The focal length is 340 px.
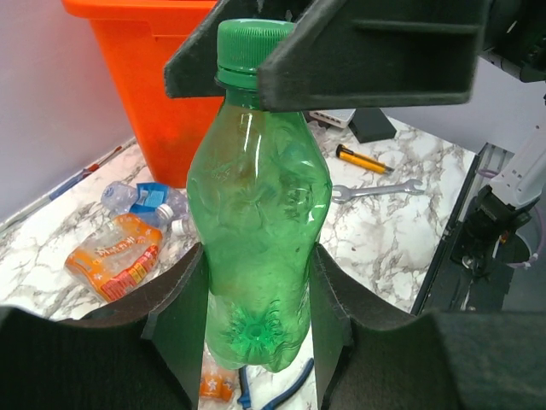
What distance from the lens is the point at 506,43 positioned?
211mm

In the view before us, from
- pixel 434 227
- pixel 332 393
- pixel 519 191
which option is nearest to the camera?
pixel 332 393

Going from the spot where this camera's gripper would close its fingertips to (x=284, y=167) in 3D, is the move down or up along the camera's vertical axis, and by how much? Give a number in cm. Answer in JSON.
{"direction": "up", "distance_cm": 3.3}

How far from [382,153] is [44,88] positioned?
2.401 feet

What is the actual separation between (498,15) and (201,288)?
21.4 cm

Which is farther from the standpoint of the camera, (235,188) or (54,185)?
(54,185)

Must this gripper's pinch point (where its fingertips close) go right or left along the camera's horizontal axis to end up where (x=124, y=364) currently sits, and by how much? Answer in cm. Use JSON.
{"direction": "left", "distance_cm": 2.0}

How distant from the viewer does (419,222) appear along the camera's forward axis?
70.9cm

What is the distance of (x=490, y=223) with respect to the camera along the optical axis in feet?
2.078

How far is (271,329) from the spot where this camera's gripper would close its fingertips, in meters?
0.037

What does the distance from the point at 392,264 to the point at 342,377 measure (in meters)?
0.615

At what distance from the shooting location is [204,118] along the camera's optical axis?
1.898ft

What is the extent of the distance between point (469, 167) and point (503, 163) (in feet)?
0.327

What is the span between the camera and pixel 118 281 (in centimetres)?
52.8

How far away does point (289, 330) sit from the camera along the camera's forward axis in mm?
158

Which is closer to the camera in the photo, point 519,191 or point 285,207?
point 285,207

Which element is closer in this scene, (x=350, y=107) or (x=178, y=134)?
(x=350, y=107)

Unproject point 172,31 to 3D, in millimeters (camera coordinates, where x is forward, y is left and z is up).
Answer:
(444, 138, 238)

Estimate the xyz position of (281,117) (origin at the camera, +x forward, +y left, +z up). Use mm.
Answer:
(113, -2, 31)

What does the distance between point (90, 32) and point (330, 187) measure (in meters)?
0.695

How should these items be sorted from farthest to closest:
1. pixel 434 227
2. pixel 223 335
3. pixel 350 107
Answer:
pixel 434 227
pixel 223 335
pixel 350 107

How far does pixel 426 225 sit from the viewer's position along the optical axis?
70.6 cm

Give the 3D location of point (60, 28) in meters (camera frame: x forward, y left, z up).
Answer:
(0.577, 0.375, 0.315)

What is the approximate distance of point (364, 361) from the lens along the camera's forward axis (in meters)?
0.055

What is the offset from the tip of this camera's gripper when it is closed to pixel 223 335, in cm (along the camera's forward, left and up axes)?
(1.1, 1.8, -4.2)

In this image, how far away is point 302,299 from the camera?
15.4cm
